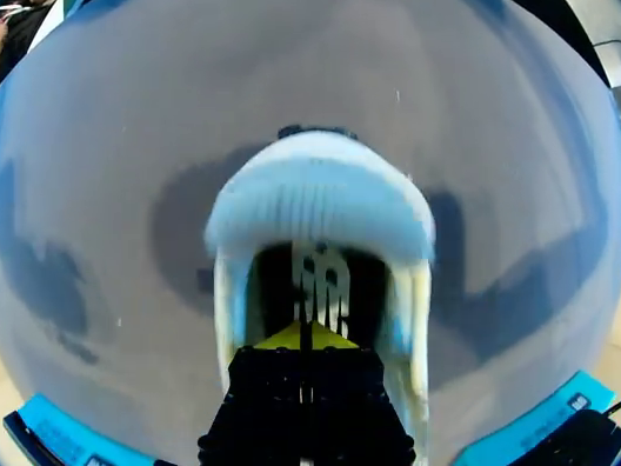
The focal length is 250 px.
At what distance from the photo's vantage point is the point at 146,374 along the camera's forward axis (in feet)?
0.536

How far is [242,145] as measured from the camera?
0.146 metres

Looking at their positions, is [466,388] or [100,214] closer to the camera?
[100,214]

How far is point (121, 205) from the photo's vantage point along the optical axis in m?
0.146

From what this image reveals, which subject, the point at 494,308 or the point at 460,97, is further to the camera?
the point at 494,308

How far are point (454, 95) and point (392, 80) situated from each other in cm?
5.4

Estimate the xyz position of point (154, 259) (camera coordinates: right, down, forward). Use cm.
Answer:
(-11.1, 2.0, 15.2)

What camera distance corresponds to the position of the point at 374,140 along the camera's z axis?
15.0 centimetres

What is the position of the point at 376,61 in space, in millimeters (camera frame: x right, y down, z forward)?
(48, -122, 143)

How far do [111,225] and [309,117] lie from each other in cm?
16.8

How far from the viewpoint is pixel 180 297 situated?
0.156 meters

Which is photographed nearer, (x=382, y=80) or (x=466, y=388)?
(x=382, y=80)

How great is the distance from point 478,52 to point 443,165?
0.134 metres

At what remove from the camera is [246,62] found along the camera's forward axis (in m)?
0.139

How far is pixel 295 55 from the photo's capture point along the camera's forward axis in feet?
0.461

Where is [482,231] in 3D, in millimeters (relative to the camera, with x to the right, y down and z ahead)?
(134, 0, 160)

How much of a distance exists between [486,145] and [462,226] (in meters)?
0.071

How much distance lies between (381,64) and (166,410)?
1.169 ft

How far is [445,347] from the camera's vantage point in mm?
170

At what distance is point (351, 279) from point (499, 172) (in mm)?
157

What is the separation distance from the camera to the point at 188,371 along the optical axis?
0.163 m
